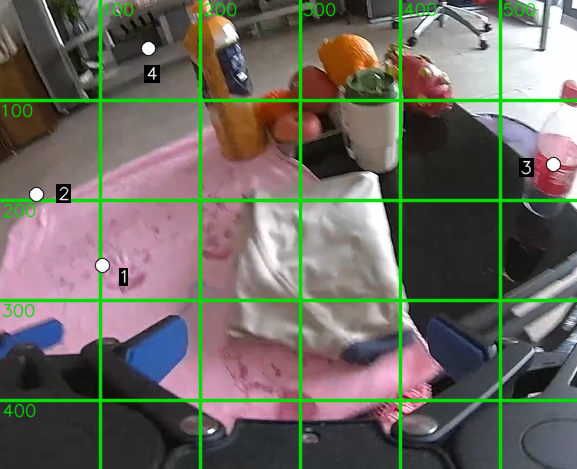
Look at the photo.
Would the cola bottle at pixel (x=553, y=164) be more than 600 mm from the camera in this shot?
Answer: No
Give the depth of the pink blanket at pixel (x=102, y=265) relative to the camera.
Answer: Close to 553 mm.
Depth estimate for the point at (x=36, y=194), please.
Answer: The camera is 1576 mm from the point at (x=36, y=194).
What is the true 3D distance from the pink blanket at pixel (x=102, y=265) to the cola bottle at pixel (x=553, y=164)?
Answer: Estimated: 662 mm.
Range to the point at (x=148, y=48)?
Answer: I'd say 2089 mm.
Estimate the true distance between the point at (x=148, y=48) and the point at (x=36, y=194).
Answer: It comes to 1178 mm.
